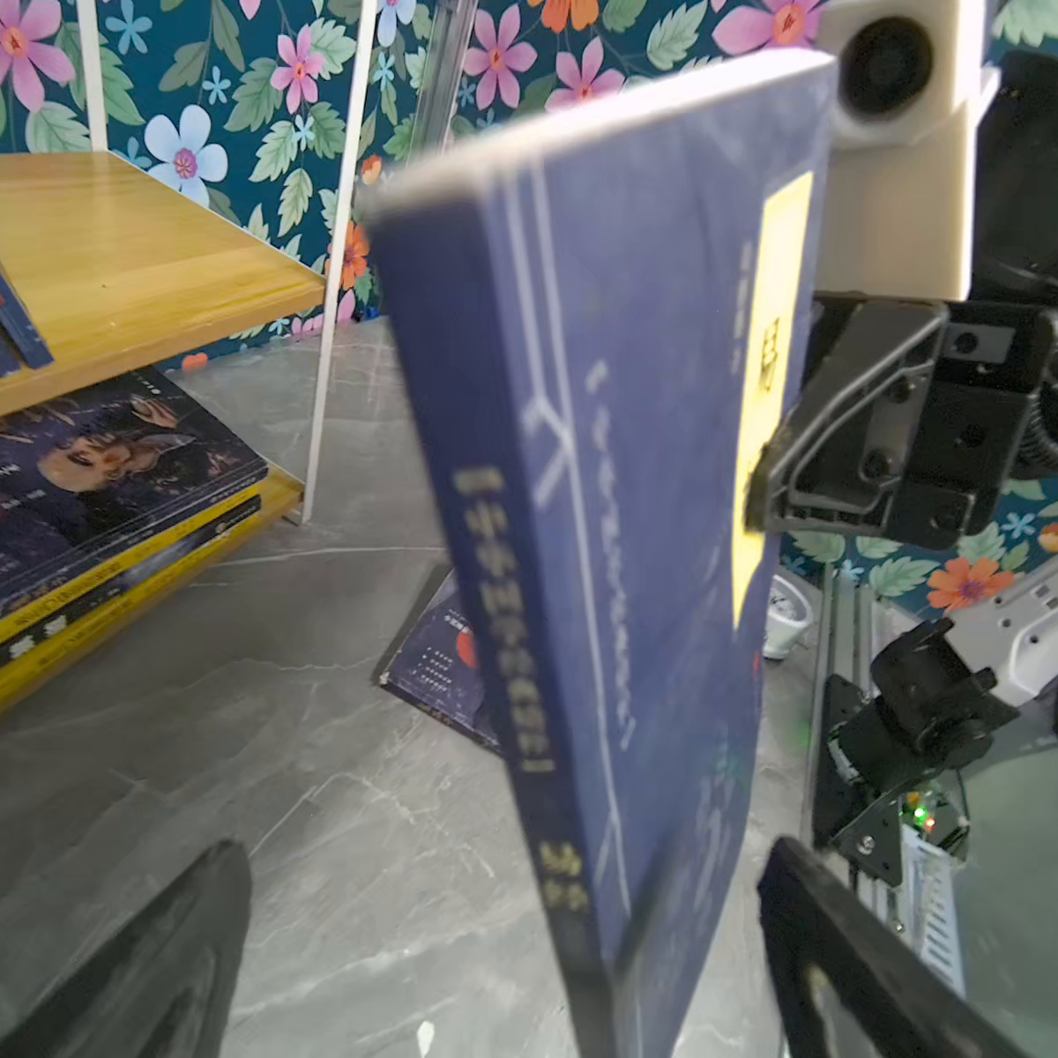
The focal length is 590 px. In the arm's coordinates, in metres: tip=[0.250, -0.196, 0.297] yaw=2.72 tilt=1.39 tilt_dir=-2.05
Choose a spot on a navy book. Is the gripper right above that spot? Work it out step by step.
Navy book: pixel (613, 512)
Where the gripper would land: (504, 877)
Error right in the image ~ -0.004 m
Error up in the image ~ 0.014 m
Image right, in the arm's axes = (cos(yaw), sin(yaw)) = (cos(2.72), sin(2.72)) = (-0.912, 0.409)
Image up, in the arm's axes = (-sin(yaw), cos(yaw)) = (-0.409, -0.912)
Move = error right * image right + error up * image up = -0.004 * (-0.912, 0.409) + 0.014 * (-0.409, -0.912) = (-0.002, -0.014) m
Target = tip + move = (0.250, -0.196) + (-0.002, -0.014) = (0.248, -0.210) m
Length of the move = sqrt((-0.002)**2 + (-0.014)**2) = 0.014 m
Lined up (within 0.02 m)? 0.014 < 0.02, so yes
